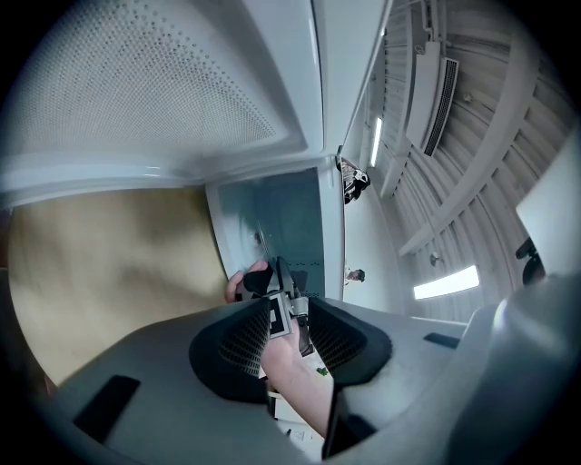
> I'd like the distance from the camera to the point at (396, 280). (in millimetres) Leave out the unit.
2379
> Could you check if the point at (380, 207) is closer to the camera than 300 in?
Yes
